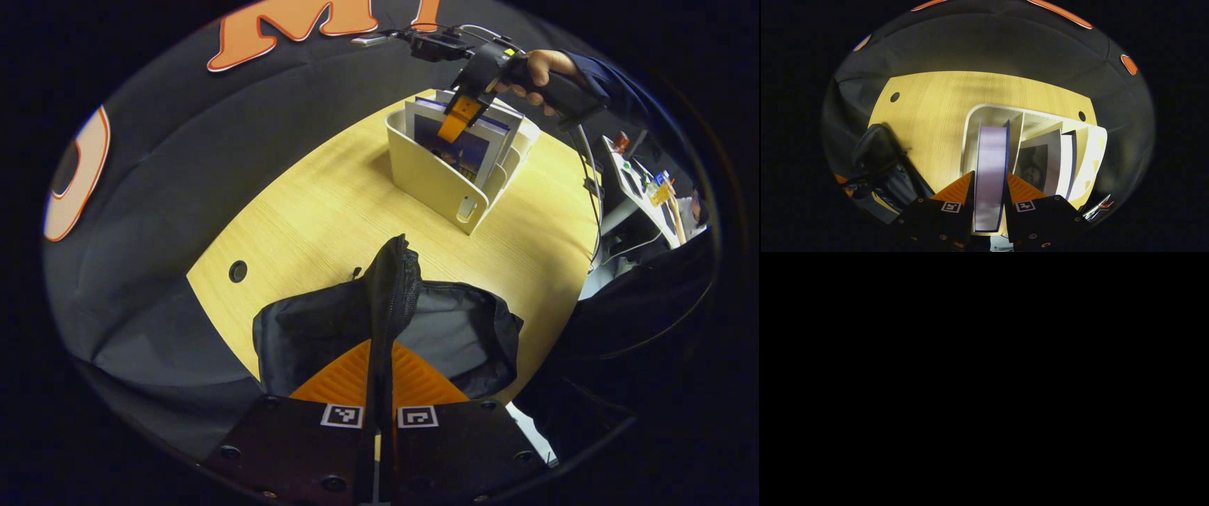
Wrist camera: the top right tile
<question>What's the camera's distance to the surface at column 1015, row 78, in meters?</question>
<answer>Somewhere near 0.399 m.</answer>
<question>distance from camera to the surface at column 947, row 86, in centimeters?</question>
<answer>36.9 cm or so.</answer>
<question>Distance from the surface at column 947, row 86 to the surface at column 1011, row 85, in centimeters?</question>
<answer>It comes to 23.7 cm.</answer>
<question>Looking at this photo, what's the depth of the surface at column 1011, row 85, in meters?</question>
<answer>Around 0.388 m.</answer>
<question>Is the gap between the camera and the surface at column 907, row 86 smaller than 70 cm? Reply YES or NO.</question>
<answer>YES.</answer>
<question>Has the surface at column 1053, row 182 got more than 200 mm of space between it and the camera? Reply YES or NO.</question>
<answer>NO.</answer>
